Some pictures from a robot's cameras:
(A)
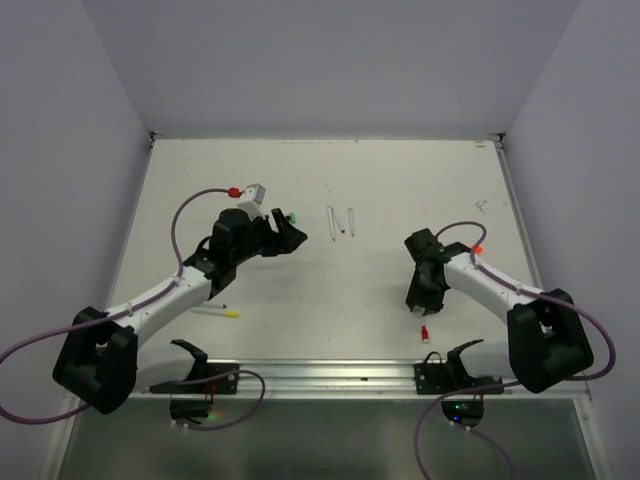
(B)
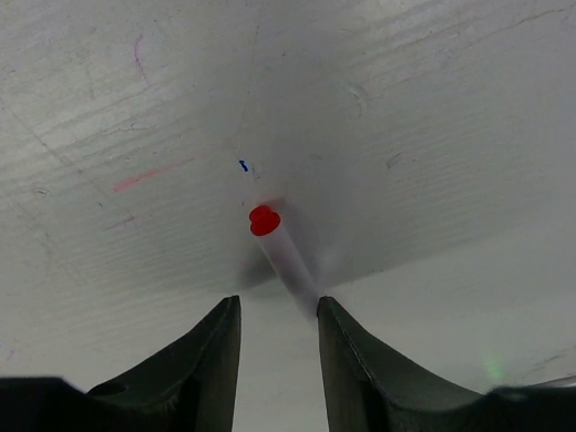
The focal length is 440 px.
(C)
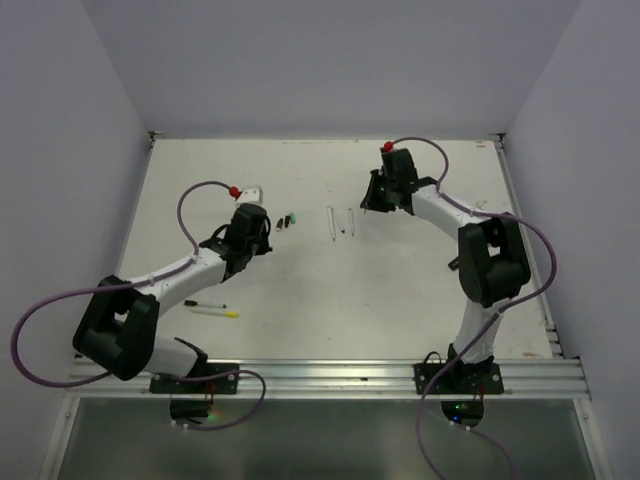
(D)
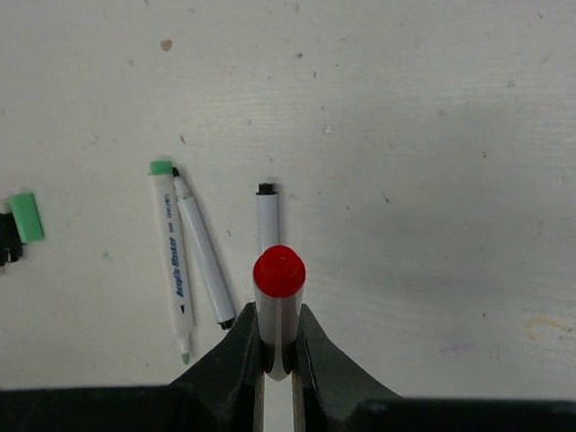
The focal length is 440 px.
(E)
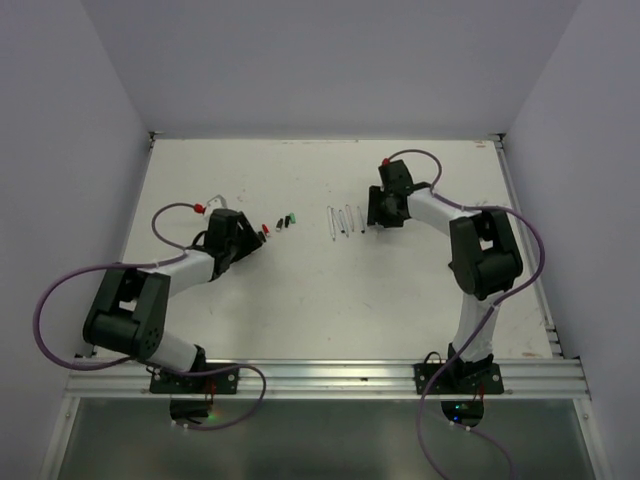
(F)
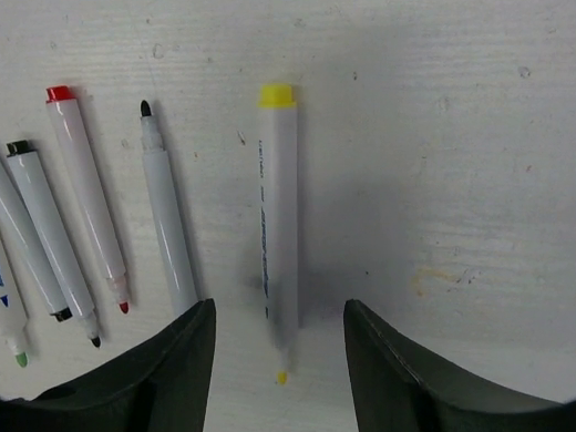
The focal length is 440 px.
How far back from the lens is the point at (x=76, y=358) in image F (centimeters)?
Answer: Along the camera's viewing axis, the point at (x=76, y=358) in image F is 18.8 cm out.
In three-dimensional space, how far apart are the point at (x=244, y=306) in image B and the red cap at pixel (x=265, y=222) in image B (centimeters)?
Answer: Straight-line distance, the point at (x=244, y=306) in image B to the red cap at pixel (x=265, y=222) in image B: 4.4 cm.
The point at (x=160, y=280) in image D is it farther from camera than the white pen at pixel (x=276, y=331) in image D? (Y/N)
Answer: Y.
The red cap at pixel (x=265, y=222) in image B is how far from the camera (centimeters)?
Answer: The camera is separated from the red cap at pixel (x=265, y=222) in image B by 13.2 cm.
